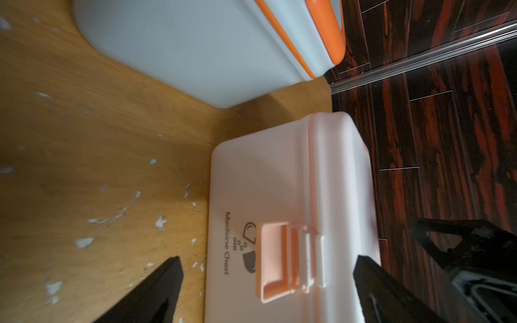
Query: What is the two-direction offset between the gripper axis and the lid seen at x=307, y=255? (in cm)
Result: The gripper should go 3.1 cm right and 2.5 cm down.
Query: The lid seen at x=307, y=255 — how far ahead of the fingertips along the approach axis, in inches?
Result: 1.0 in from the fingertips.
